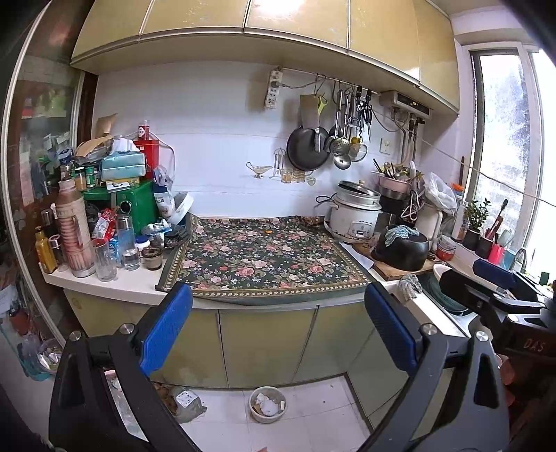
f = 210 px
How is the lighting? Bright, with daylight from the window
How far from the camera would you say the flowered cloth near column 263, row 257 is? roughly 81.1 centimeters
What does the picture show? A cluttered kitchen with a U-shaped counter, a floral cloth, hanging utensils, pots and bottles, with black and blue gripper fingers in the foreground.
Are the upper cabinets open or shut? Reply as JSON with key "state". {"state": "shut"}
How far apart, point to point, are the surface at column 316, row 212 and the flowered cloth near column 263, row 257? roughly 46.8 centimeters
